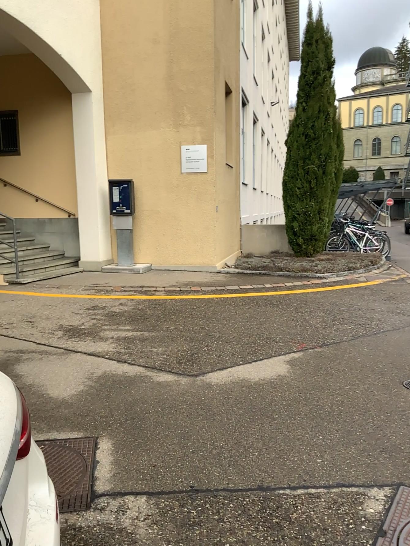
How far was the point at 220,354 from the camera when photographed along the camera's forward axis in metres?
4.90

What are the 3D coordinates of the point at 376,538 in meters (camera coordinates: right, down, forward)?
(0.78, 1.21, 2.22)

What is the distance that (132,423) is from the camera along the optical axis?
3.29 metres

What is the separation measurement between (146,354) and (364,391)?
2.09m

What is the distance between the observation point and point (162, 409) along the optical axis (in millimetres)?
3509

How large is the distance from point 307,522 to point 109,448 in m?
1.25

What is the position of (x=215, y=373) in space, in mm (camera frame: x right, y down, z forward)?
(92, 892, 4335)

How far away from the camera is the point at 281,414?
3.45 m

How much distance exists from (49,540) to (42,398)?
2.15m

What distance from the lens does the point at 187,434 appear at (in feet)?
10.3

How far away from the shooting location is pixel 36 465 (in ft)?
5.73

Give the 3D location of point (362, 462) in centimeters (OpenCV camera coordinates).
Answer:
(92, 111, 284)

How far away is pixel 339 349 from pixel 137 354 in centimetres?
203

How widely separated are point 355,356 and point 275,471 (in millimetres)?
2244

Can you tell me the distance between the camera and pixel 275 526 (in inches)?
90.1

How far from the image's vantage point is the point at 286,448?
9.77 feet

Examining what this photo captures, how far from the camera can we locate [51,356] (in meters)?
4.73

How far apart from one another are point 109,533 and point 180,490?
1.50ft
